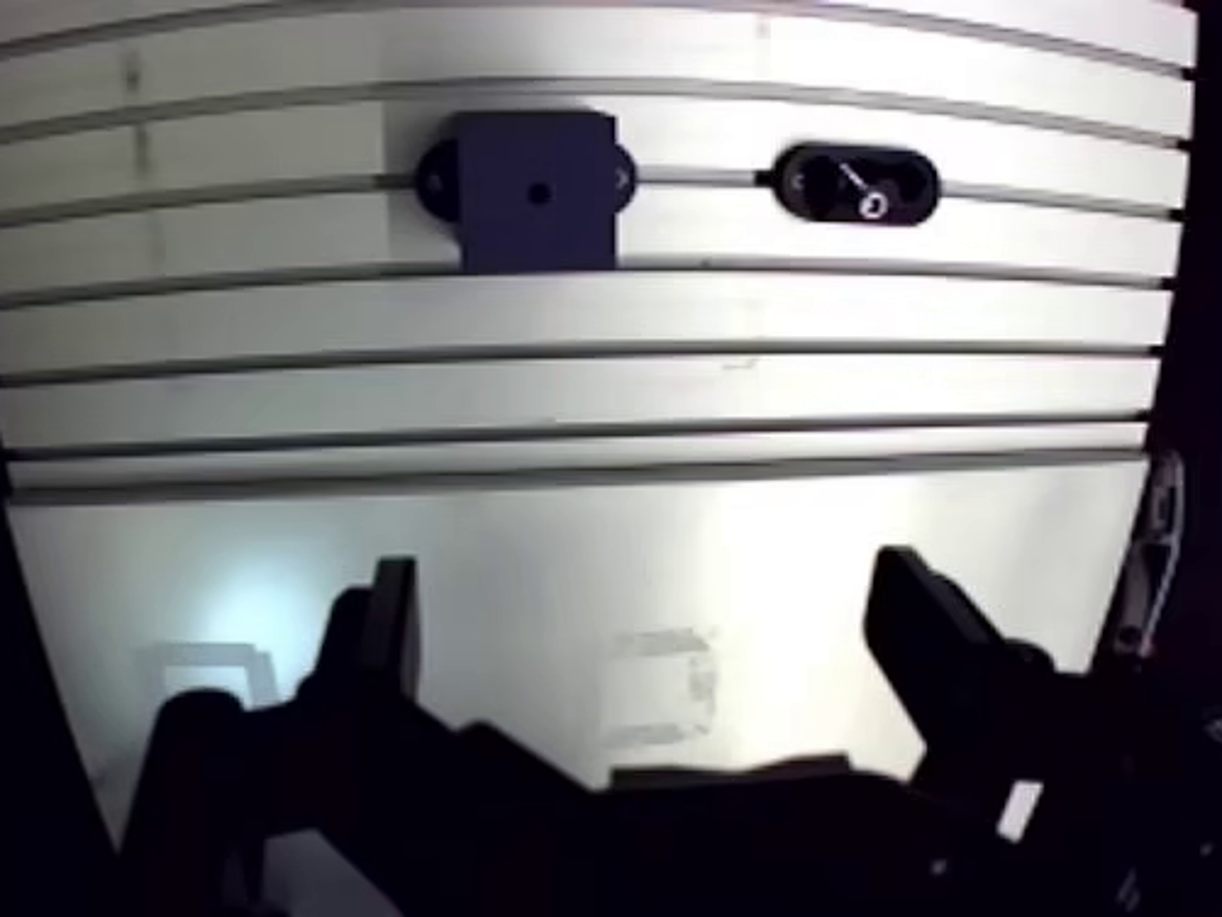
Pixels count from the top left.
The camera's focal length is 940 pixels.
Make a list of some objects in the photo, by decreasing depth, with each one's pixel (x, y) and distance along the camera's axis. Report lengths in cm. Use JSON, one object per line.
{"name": "black oval plastic part", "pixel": [435, 179], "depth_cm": 48.0}
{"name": "black oval plastic part", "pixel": [840, 184], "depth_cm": 46.6}
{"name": "dark square block", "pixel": [537, 189], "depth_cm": 42.9}

